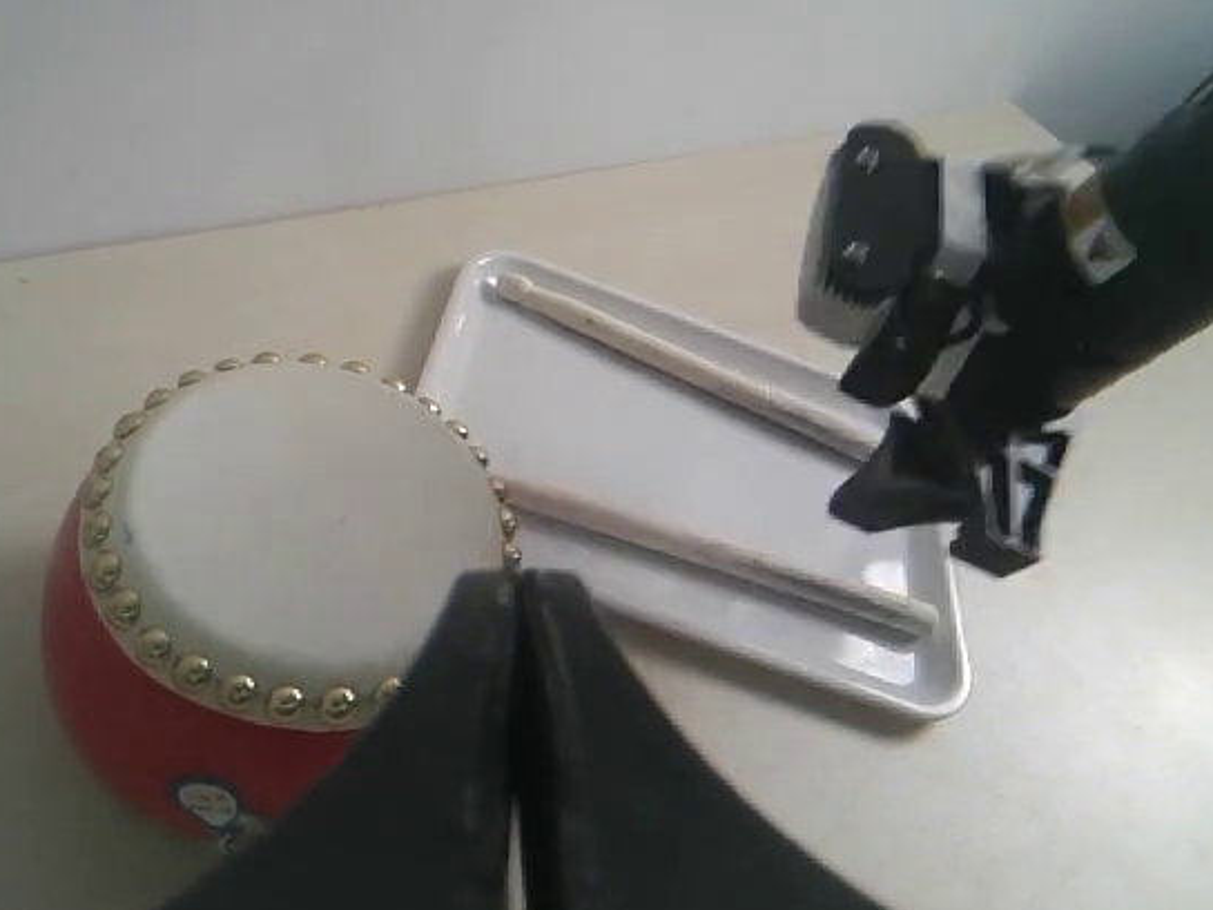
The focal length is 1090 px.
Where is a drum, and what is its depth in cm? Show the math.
Pixel: (270, 529)
Opposite edges: (81, 750), (407, 395)
Span in the image = √((407 − 81)² + (750 − 395)²) = 482 px
Real span ≈ 13.7 cm
Depth = focal length × real span ÷ span in the image = 1090 × 13.7 ÷ 482 = 31.0 cm
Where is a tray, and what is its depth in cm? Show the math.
Pixel: (574, 418)
Opposite edges: (421, 377), (953, 580)
Span in the image = √((953 − 421)² + (580 − 377)²) = 569 px
Real span ≈ 26.6 cm
Depth = focal length × real span ÷ span in the image = 1090 × 26.6 ÷ 569 = 51.0 cm
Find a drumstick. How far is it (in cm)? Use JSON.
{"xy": [901, 614], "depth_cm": 49.5}
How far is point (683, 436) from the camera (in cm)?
53.9
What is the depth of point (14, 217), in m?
0.471
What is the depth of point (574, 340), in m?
0.564
